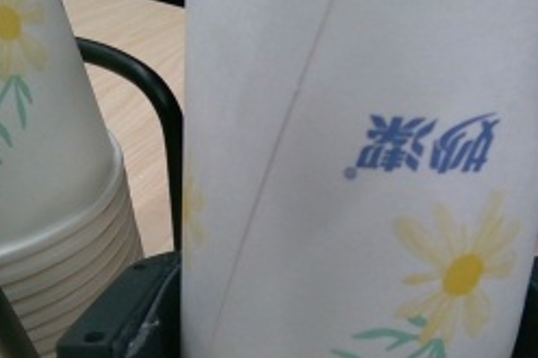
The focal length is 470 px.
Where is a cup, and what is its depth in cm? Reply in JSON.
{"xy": [352, 261], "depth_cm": 5.5}
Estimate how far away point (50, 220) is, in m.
0.103
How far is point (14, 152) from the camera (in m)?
0.092
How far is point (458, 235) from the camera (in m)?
0.054
